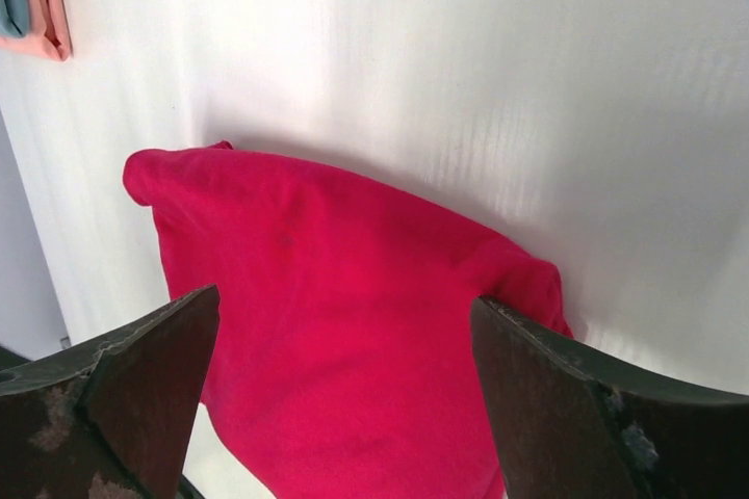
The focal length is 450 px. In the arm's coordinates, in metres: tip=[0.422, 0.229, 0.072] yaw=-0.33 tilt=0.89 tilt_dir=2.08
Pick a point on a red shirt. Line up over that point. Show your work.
Red shirt: pixel (344, 270)
Where the gripper would land: (388, 280)
Gap right in the image ≈ -0.020 m
Gap up in the image ≈ 0.000 m
Image right, in the arm's axes = (cos(yaw), sin(yaw)) = (cos(-0.33), sin(-0.33)) = (0.946, -0.324)
Image up, in the arm's axes = (-sin(yaw), cos(yaw)) = (0.324, 0.946)
Move = gap right × image right + gap up × image up = -0.020 × (0.946, -0.324) + 0.000 × (0.324, 0.946) = (-0.019, 0.006) m
New position = tip + move = (0.422, 0.229) + (-0.019, 0.006) = (0.403, 0.235) m
Distance to move = √((-0.019)² + 0.006²) = 0.01992 m
Lined up already (within 0.02 m)? 0.01992 < 0.02, so yes
